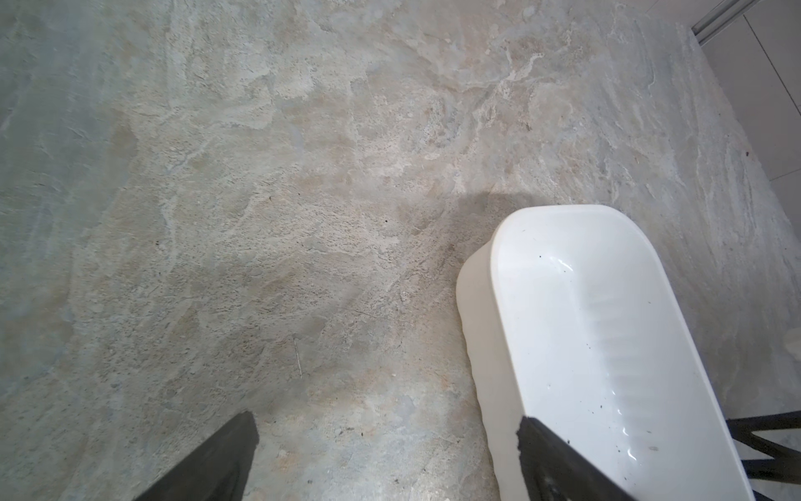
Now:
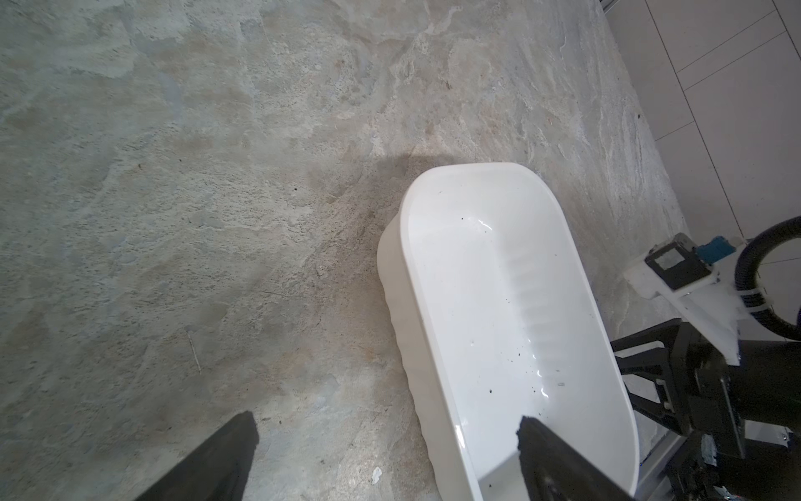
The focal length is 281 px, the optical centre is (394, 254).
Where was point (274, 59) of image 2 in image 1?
[375, 109]
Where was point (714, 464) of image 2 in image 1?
out of view
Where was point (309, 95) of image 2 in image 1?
[401, 139]
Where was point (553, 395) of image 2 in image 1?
[643, 459]
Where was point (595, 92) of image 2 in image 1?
[689, 128]
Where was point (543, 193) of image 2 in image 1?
[635, 236]
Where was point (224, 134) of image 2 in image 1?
[333, 172]
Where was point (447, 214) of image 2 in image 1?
[525, 252]
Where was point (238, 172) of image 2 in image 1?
[341, 204]
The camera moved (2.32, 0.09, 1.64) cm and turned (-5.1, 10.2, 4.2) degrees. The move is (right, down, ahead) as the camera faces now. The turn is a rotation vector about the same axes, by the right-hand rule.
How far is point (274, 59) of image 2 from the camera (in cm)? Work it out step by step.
Same point in image 1: (375, 109)
Lens distortion: small, but non-square pixels can throw off triangulation
Depth ≈ 22.3 cm
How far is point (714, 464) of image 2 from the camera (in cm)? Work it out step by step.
Same point in image 1: out of view, so can't triangulate
Depth ≈ 33.0 cm
